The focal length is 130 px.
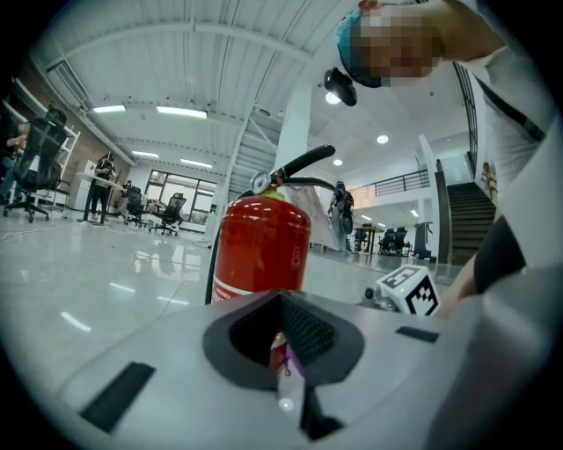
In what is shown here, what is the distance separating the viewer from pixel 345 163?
22.273 feet

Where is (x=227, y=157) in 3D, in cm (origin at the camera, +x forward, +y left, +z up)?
(437.3, 191.1, 243.7)

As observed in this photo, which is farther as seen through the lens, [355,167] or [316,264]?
[355,167]

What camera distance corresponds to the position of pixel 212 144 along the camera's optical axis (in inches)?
141.52

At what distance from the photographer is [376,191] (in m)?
5.570

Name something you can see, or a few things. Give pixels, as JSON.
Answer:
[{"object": "staircase", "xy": [471, 219]}]

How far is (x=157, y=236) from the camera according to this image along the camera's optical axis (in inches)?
77.14

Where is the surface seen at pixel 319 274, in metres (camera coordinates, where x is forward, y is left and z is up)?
(0.694, -0.223, -0.282)

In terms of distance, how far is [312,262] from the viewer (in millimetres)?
771

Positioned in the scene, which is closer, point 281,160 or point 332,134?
point 281,160

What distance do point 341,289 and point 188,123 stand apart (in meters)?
4.533

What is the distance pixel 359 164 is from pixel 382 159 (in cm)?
132.3

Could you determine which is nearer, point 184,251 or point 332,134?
point 184,251

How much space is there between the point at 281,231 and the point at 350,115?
21.818 ft

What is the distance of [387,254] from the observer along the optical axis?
342.4cm

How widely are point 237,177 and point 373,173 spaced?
7.171 metres

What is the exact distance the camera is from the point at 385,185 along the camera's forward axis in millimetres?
5149

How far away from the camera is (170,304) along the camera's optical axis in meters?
0.422
